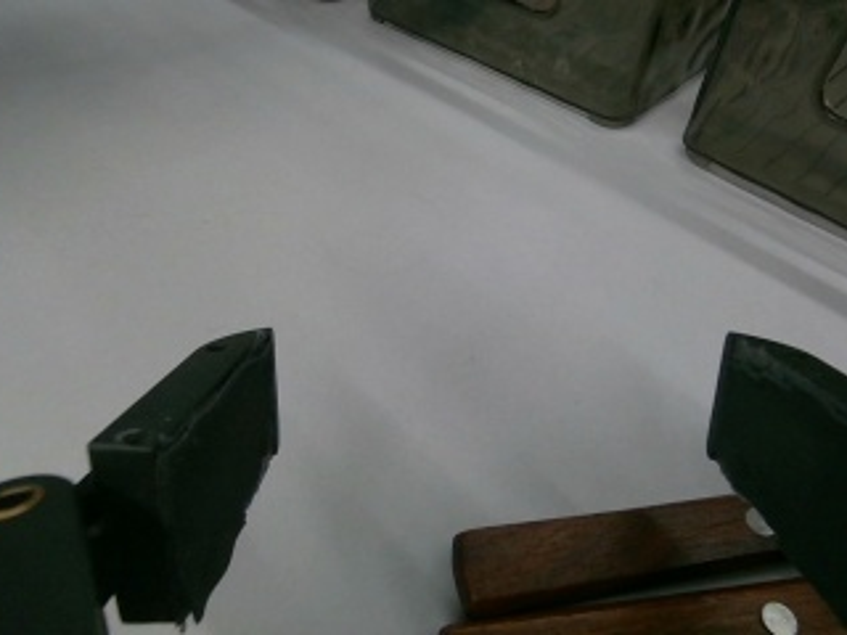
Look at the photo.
Operator: From the image, estimate how long the wooden handle at pixel (533, 564) really is.
[A] 17cm [B] 6cm [C] 10cm [D] 28cm
Robot: [B] 6cm
Operator: If I'm looking through this camera, how far away is the wooden handle at pixel (533, 564)?
[A] 20cm [B] 37cm [C] 11cm
Robot: [C] 11cm
